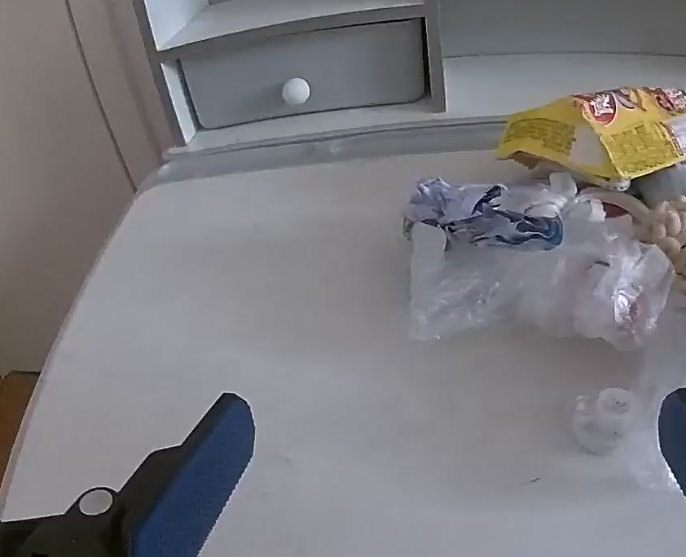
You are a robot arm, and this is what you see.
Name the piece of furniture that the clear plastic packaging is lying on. the desk
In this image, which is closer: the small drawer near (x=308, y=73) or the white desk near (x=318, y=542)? white desk
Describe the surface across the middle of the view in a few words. a smooth, white tabletop
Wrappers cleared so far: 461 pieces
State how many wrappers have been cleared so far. So far, 461 pieces have been cleared.
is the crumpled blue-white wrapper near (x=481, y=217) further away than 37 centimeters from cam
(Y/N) N.
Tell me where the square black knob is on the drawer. The drawer's knob is not square and black; it is round and white, and it is near the middle of the drawer front.
